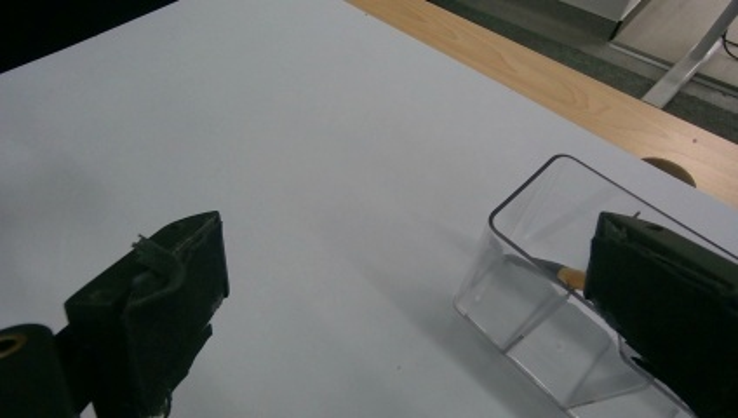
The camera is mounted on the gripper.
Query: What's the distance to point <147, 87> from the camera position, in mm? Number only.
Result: 380
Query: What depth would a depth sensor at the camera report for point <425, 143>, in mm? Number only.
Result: 327
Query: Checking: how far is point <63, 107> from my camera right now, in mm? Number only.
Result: 367
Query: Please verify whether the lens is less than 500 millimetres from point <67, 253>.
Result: yep
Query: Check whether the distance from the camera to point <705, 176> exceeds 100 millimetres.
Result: yep
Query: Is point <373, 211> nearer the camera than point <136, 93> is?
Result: yep
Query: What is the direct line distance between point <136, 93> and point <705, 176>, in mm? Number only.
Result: 530
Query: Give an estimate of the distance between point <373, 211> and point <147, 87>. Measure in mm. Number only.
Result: 274
